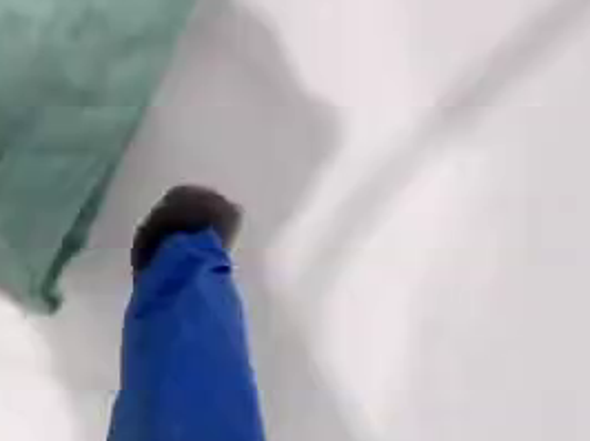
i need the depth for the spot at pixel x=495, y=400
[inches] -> Roughly 10.4in from the viewpoint.
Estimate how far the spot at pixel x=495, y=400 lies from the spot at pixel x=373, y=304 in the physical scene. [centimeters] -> I'd say 3.6cm.
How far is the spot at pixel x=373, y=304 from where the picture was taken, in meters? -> Around 0.264m.
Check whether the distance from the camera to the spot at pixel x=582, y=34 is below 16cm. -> no
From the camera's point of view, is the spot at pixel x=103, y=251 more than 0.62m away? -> no
